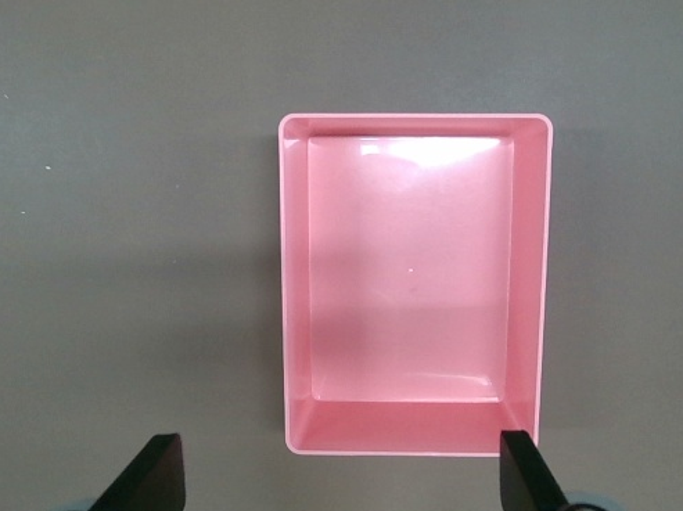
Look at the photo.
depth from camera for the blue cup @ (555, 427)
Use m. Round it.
No blue cup in this image
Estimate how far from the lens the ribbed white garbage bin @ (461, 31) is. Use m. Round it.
Ribbed white garbage bin not visible
Give the pixel coordinates of the pink bin.
(294, 284)
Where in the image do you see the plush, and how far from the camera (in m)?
No plush visible
